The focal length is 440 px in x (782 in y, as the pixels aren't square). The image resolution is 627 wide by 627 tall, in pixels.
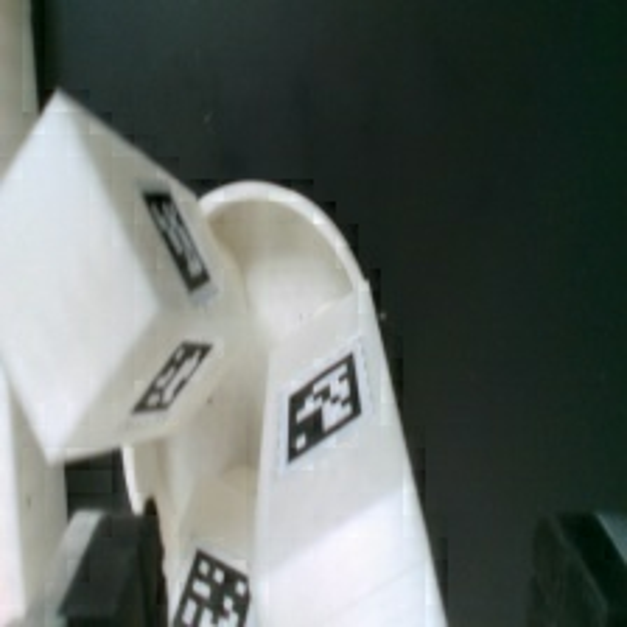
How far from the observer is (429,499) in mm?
195

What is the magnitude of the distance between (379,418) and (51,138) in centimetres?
8.2

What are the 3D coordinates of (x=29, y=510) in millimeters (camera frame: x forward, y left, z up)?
(176, 115, -45)

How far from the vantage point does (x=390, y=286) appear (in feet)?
0.620

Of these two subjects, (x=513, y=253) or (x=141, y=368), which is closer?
(x=141, y=368)

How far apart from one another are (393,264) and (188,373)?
0.090 m

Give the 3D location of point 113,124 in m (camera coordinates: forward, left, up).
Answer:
(0.189, 0.087, 0.044)

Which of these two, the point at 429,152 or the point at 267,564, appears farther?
the point at 429,152

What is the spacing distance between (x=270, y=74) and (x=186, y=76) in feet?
0.116

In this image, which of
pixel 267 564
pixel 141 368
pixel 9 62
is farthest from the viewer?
pixel 9 62

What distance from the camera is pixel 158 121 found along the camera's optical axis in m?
0.188

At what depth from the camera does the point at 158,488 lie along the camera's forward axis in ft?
0.607

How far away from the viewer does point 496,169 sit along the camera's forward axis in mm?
184

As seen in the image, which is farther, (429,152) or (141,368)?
(429,152)

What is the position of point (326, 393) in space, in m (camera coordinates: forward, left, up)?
(0.119, -0.002, -0.013)

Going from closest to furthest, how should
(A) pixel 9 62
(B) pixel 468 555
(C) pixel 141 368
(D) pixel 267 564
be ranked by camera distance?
1. (D) pixel 267 564
2. (C) pixel 141 368
3. (A) pixel 9 62
4. (B) pixel 468 555

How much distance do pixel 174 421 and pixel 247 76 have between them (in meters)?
0.085

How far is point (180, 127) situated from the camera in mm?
188

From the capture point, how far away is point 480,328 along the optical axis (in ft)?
0.619

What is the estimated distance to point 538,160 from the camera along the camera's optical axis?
0.183m

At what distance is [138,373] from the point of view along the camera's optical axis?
11.4 cm

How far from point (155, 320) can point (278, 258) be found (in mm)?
82

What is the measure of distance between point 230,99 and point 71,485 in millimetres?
122
